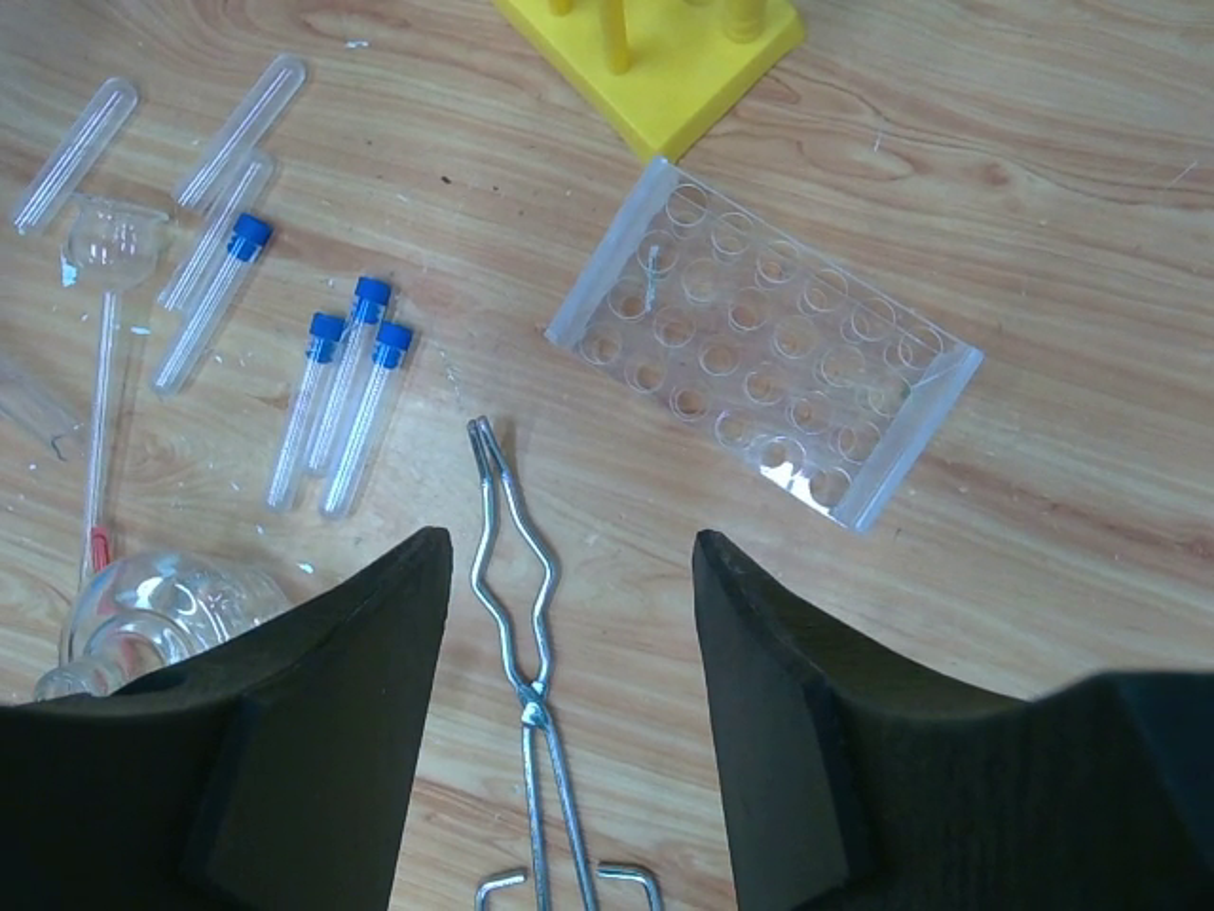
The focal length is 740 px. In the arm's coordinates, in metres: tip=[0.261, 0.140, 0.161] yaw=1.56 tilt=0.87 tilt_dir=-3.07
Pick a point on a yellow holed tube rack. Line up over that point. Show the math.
Yellow holed tube rack: pixel (664, 67)
Where the gripper would land: (618, 499)
Error right in the picture ≈ 0.018 m
Error up in the picture ≈ 0.163 m
Picture right, in the arm's axes = (cos(yaw), sin(yaw)) = (cos(1.56), sin(1.56)) = (0.011, 1.000)
Picture up, in the arm's axes = (-sin(yaw), cos(yaw)) = (-1.000, 0.011)
Move = error right · picture right + error up · picture up = 0.018 · (0.011, 1.000) + 0.163 · (-1.000, 0.011) = (-0.163, 0.020) m
Goal = tip + move = (0.261, 0.140) + (-0.163, 0.020) = (0.098, 0.160) m
Distance to move = √((-0.163)² + 0.020²) = 0.164 m
Lined up already (within 0.02 m)? 0.164 ≥ 0.02, so no
